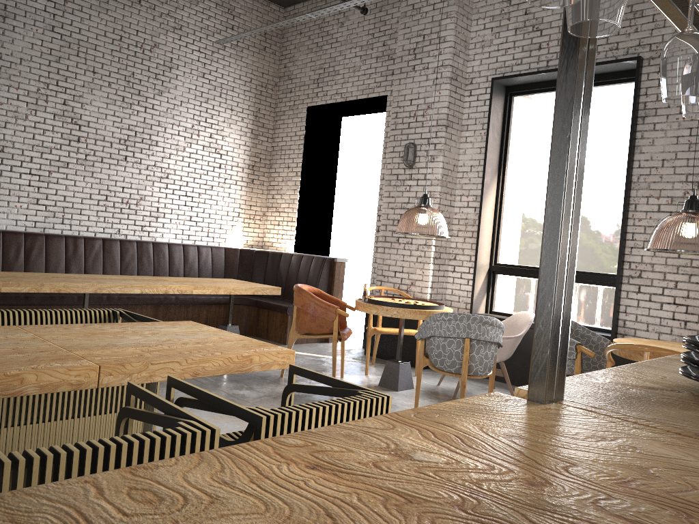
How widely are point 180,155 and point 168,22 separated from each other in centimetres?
178

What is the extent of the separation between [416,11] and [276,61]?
9.93 ft

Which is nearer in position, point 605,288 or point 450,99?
point 605,288

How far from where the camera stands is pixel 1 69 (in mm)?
6826

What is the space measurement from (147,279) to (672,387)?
19.3 feet

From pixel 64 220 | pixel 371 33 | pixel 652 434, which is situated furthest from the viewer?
pixel 371 33

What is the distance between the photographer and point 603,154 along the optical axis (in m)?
6.25

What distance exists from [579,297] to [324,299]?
267cm

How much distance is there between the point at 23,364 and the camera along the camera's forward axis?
2262 millimetres

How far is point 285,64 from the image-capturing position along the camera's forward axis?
31.2ft

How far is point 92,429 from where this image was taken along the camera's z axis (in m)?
3.55

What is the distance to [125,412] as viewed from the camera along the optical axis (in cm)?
220

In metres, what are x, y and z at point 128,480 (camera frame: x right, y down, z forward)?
(-0.23, 0.24, 0.63)

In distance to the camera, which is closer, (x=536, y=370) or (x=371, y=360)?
(x=536, y=370)

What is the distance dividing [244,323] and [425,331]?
4059 mm

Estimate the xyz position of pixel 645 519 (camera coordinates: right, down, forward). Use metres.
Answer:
(0.32, 0.29, 0.65)

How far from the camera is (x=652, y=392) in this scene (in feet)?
4.48

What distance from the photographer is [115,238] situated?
25.0ft

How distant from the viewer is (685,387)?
4.83 feet

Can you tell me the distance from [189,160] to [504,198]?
4.42 meters

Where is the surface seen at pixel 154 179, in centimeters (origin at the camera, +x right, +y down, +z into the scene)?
(-265, -96, 824)

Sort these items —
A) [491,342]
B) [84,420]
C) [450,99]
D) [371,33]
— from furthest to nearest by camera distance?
[371,33] → [450,99] → [491,342] → [84,420]

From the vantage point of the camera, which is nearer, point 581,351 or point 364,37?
point 581,351
